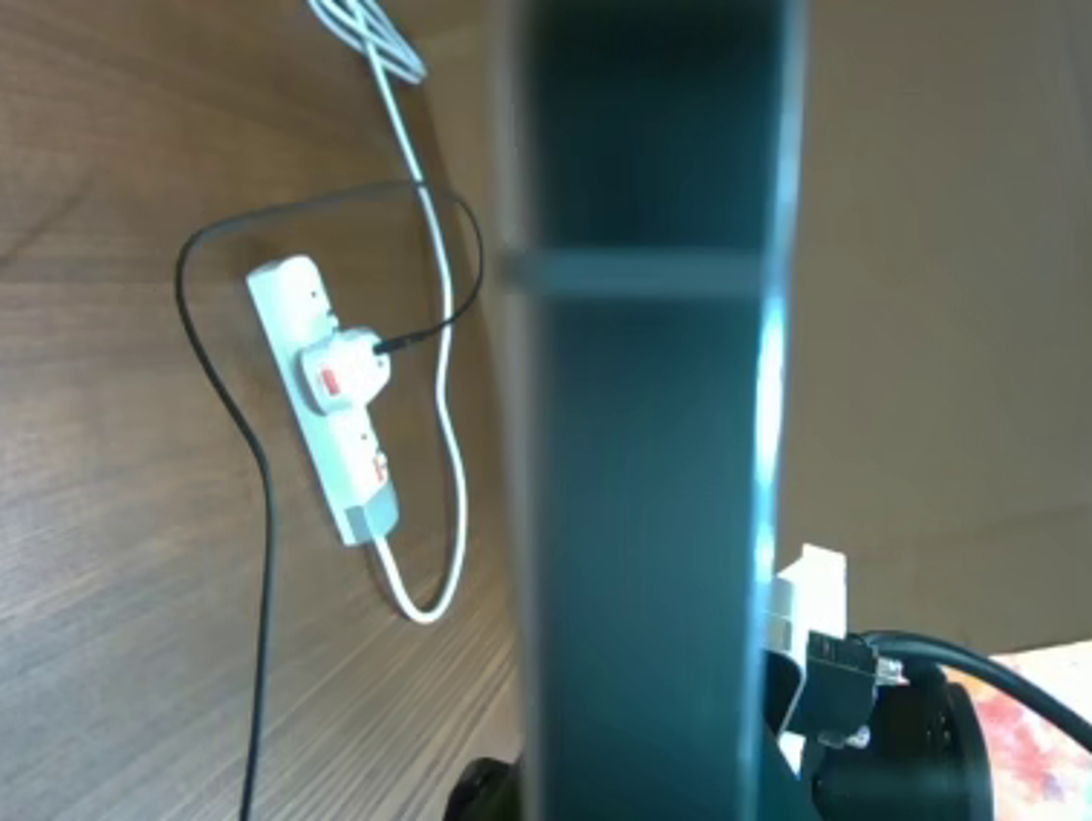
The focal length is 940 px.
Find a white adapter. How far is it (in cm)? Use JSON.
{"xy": [333, 371], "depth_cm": 61.7}
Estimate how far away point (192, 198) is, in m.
0.574
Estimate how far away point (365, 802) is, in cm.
62.1
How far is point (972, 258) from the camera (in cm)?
95.0
